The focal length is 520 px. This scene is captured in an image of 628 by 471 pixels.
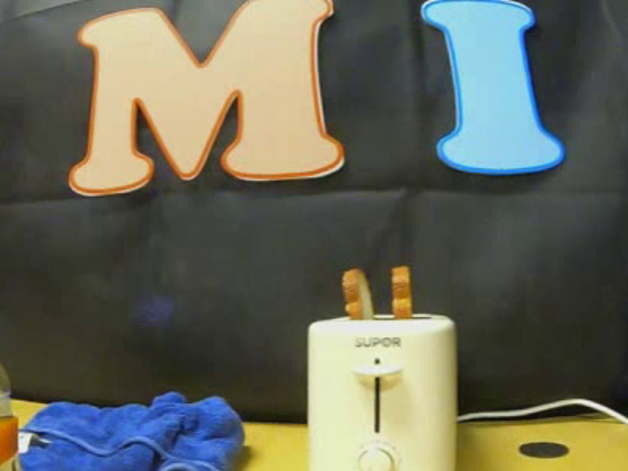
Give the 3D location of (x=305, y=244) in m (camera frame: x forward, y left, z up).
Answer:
(0.648, 0.011, -0.012)

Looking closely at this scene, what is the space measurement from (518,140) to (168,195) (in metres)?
0.469

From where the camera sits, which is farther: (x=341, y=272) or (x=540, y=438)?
(x=341, y=272)

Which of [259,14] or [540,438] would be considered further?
[259,14]

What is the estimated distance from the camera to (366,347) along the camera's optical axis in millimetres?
398

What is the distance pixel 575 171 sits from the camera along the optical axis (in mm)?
590

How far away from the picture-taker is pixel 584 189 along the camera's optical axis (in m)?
0.584

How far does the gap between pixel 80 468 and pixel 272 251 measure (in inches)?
14.86

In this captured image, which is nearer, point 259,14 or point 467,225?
point 467,225

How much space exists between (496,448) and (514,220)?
31.5 centimetres

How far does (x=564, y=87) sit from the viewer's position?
0.608 m

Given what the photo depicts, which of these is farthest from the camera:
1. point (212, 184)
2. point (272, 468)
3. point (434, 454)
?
point (212, 184)

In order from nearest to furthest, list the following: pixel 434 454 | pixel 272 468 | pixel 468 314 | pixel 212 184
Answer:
pixel 434 454 → pixel 272 468 → pixel 468 314 → pixel 212 184

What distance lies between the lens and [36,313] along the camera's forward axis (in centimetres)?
68.0

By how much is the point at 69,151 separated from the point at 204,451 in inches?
20.45

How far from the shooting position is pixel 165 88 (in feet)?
2.218

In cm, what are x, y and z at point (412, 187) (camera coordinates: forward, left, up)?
(63.5, -12.4, 7.1)

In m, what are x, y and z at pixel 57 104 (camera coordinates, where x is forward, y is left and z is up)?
(0.688, 0.390, 0.239)

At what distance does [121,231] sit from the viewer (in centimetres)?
66.6

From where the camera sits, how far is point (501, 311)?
0.596 meters

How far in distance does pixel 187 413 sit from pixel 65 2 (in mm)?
770

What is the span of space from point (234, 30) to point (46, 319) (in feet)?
1.821

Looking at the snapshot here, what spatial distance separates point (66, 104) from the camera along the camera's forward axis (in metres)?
0.686
